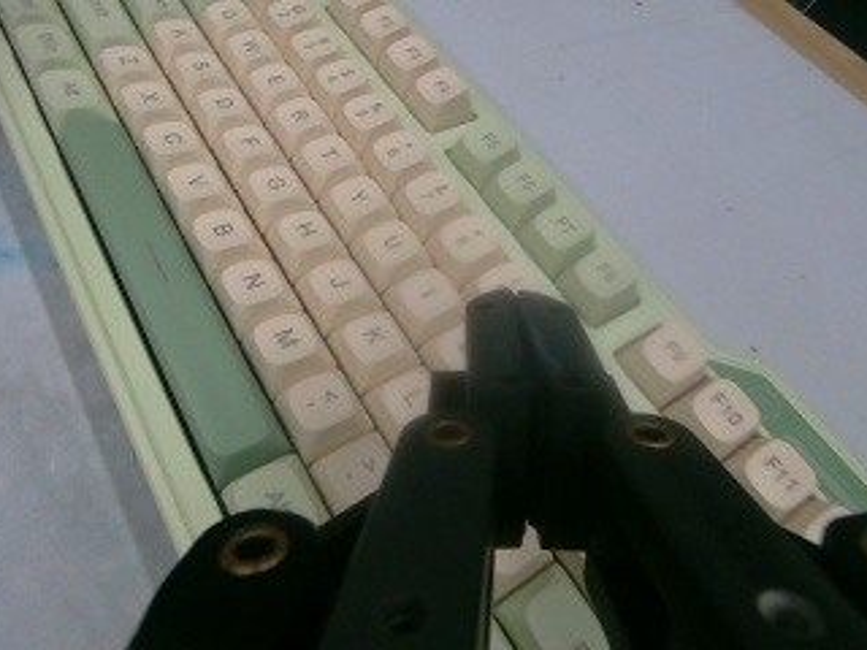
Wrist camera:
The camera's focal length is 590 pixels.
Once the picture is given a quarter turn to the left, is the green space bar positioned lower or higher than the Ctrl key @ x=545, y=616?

lower

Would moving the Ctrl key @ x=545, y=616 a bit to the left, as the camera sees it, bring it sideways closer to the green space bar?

yes

